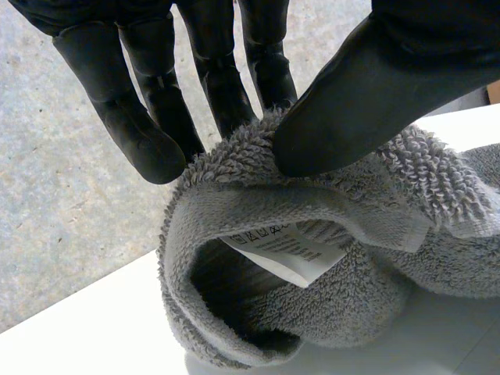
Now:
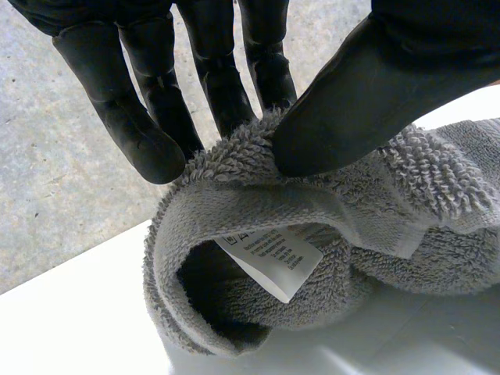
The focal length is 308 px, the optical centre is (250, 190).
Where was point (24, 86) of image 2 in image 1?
[50, 115]
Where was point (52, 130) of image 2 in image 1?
[76, 156]
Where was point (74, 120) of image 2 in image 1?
[96, 146]
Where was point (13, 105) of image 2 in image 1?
[40, 134]
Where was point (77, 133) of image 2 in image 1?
[99, 159]
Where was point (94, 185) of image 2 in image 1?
[115, 209]
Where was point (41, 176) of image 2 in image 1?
[65, 201]
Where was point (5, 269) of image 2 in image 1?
[29, 295]
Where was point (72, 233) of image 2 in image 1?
[93, 257]
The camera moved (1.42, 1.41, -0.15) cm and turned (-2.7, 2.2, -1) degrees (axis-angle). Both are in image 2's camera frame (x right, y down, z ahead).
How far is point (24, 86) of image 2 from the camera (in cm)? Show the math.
Match in image 1: (50, 115)
Lens distortion: small
Without the rotation = (50, 115) rotated by (2.7, -2.2, 1) degrees = (31, 93)
Disparity in x = 31 - 24 = 7 px, too small to triangulate
Depth by eye ≈ 51.2 cm
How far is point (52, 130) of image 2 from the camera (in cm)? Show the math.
Match in image 1: (76, 156)
Lens distortion: small
Without the rotation = (76, 156) rotated by (2.7, -2.2, 1) degrees = (60, 137)
Disparity in x = 60 - 52 = 8 px, too small to triangulate
Depth by eye ≈ 53.7 cm
